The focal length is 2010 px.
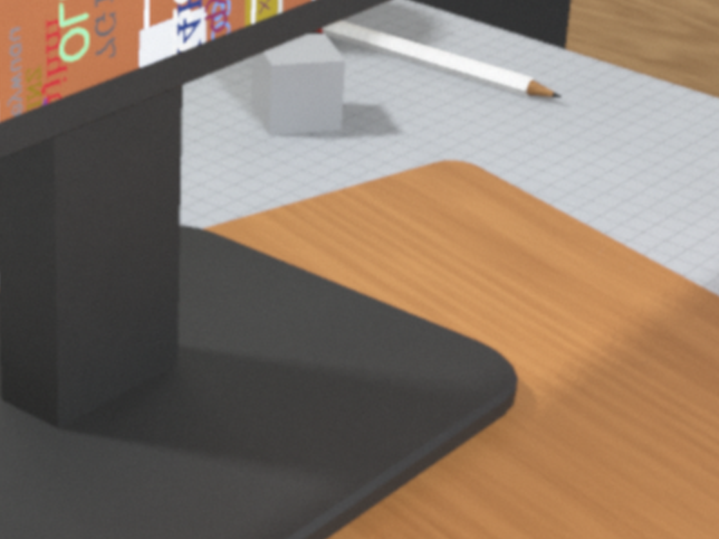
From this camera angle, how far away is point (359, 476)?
60.0cm

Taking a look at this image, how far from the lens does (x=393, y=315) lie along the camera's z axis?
0.690 metres

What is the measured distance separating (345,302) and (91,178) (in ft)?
0.450

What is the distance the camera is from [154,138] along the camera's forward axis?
1.986ft

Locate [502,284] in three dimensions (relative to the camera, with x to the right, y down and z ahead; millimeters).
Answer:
(52, 6, 737)

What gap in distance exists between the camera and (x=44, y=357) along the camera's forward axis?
60.5 centimetres

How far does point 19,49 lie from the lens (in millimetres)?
530

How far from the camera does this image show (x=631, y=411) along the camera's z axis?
26.08 inches

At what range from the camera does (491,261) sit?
29.65 inches

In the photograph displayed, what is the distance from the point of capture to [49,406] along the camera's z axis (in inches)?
24.09

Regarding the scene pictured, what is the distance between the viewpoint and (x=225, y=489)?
59.0cm

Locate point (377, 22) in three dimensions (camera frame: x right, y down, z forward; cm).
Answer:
(0.9, -12.0, 97.9)

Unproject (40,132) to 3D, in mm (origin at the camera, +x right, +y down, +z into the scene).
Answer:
(-88, -38, 549)
